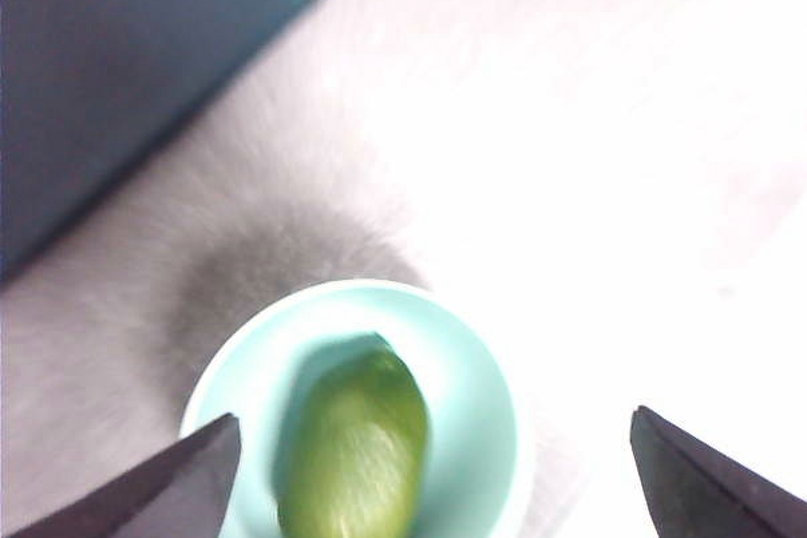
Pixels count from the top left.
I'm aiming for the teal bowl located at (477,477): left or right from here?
right
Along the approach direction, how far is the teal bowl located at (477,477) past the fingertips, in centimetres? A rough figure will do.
9
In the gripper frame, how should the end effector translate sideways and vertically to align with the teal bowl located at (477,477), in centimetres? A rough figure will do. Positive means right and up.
1, -8
